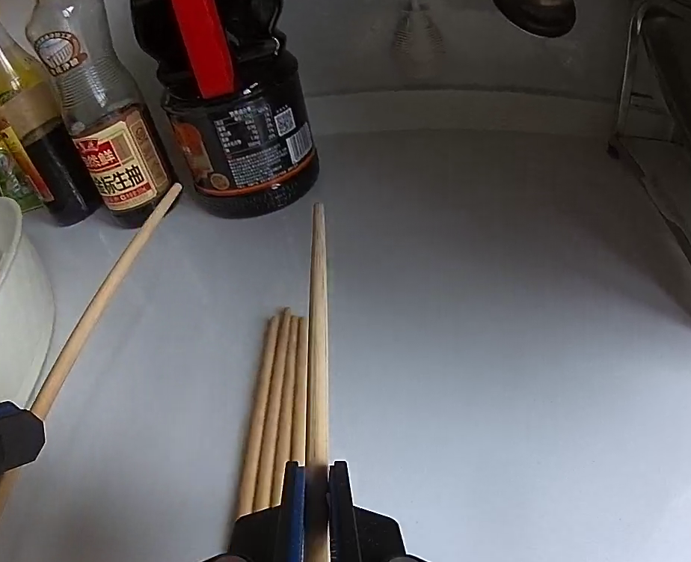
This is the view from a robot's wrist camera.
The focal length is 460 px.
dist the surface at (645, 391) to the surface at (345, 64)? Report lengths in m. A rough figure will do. ~0.34 m
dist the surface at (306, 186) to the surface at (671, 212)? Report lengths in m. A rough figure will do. ~0.27 m
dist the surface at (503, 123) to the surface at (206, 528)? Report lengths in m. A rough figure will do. ~0.40 m
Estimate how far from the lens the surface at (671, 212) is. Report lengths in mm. ~270 mm
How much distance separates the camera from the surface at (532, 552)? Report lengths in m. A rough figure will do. ~0.16 m
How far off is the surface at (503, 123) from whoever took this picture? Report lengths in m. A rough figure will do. ~0.40 m
